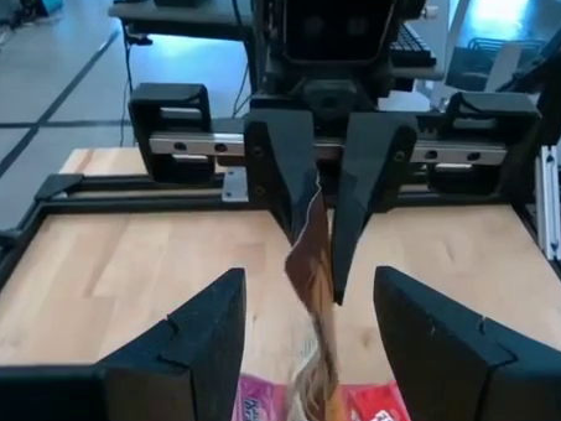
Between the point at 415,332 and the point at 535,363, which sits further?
the point at 415,332

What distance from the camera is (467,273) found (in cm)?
52.0

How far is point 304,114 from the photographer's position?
168 mm

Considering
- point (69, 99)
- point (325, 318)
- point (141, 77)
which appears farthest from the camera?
point (141, 77)

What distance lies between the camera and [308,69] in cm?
18.8

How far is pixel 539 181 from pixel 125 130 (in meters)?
2.273

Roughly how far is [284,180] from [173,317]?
96 millimetres

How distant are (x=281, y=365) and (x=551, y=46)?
1.621ft

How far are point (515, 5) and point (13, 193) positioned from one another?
3541 millimetres

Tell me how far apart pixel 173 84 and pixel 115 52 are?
358.8cm

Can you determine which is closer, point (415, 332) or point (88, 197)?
point (415, 332)

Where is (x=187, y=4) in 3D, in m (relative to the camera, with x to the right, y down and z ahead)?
(-0.216, -0.479, 0.921)

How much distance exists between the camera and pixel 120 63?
10.191ft

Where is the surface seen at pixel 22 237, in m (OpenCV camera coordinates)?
(-0.366, 0.038, 0.557)

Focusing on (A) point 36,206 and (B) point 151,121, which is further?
(A) point 36,206

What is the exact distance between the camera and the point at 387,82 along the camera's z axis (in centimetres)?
19.1

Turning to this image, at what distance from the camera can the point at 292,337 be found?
45.7cm

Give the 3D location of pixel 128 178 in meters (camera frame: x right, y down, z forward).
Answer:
(-0.251, -0.052, 0.653)

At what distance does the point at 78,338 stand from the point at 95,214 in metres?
0.218

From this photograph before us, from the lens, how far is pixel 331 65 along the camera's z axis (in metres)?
0.189

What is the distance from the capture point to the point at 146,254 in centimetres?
55.2

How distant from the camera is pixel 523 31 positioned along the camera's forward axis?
2592 millimetres

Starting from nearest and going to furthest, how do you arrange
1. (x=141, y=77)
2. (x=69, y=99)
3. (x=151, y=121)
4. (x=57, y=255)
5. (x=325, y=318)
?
1. (x=325, y=318)
2. (x=151, y=121)
3. (x=57, y=255)
4. (x=69, y=99)
5. (x=141, y=77)
